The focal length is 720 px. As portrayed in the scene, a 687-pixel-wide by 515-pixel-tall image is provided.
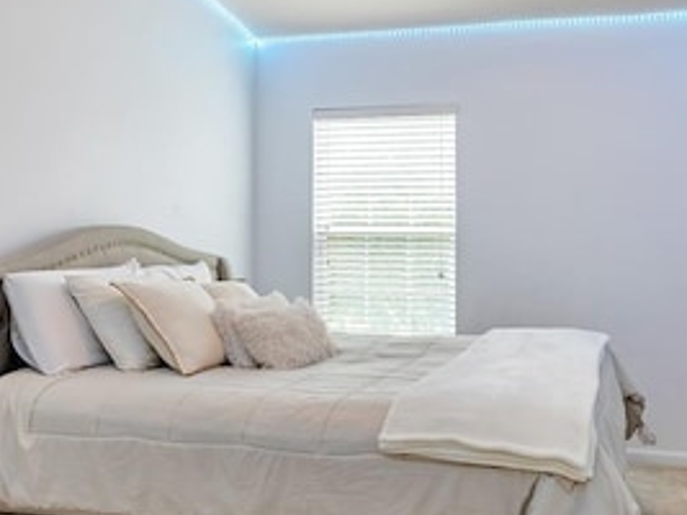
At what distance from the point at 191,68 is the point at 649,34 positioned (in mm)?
2705

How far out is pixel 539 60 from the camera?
4322 millimetres

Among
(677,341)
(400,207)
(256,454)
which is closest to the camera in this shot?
(256,454)

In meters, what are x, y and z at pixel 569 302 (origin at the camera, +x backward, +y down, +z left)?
(-4.26, 0.27, -1.40)

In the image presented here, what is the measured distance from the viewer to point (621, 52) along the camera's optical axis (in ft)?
13.6

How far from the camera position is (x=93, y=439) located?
7.86 ft

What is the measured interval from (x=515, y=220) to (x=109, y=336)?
2559mm

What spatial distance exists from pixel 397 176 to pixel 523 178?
84 centimetres

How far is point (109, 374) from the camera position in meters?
2.63

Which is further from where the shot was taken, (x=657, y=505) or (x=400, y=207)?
(x=400, y=207)

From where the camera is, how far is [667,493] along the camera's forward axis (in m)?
3.53

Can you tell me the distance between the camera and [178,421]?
2.30m

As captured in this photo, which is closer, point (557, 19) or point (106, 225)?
point (106, 225)

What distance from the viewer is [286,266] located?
5022 millimetres

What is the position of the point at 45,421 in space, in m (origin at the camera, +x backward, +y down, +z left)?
(-2.46, 0.51, 0.91)

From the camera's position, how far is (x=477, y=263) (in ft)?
14.8

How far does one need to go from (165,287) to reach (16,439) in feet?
2.30

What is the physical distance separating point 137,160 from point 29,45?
862 mm

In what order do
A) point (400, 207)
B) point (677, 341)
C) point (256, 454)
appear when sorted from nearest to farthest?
1. point (256, 454)
2. point (677, 341)
3. point (400, 207)

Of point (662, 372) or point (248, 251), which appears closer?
point (662, 372)

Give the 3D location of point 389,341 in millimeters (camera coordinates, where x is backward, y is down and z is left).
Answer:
(-3302, 376, -233)

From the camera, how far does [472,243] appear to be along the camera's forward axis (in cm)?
451

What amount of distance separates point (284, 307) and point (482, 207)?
195 centimetres
